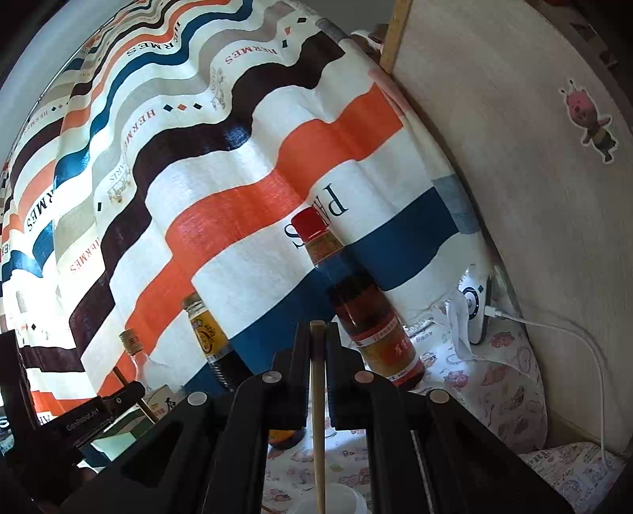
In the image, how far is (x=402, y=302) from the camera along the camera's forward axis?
256mm

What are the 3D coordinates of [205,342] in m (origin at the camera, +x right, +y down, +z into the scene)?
(-0.138, 0.095, 0.269)

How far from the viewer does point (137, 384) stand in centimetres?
16.7

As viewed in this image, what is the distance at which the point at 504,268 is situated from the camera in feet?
0.720

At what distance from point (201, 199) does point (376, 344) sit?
0.256 m

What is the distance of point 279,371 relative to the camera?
0.083 metres

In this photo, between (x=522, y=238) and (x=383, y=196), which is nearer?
(x=522, y=238)

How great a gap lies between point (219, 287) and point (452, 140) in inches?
10.94

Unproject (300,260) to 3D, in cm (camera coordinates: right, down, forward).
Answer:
(-2.0, -0.8, 30.9)

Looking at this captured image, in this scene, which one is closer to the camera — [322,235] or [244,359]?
[244,359]

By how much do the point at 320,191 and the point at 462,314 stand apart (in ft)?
0.734

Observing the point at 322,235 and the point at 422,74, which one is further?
the point at 322,235

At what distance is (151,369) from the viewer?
26.3 centimetres

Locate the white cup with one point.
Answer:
(340, 496)

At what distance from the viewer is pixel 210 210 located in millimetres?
243

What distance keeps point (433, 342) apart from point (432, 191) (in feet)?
0.703

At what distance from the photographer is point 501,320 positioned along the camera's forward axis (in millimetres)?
245

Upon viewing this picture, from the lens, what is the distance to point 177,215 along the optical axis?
9.13 inches
